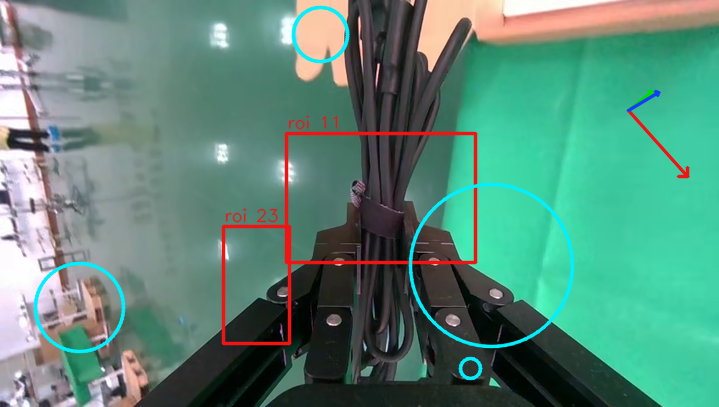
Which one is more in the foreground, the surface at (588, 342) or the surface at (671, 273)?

surface at (671, 273)

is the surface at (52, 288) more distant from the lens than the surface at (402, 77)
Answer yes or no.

yes

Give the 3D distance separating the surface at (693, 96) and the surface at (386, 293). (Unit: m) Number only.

0.282

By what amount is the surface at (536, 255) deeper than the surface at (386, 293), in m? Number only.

0.204

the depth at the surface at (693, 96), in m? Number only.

0.267

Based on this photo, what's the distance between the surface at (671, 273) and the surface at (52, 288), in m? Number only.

4.339

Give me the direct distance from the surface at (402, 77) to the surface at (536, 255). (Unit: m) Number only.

0.290

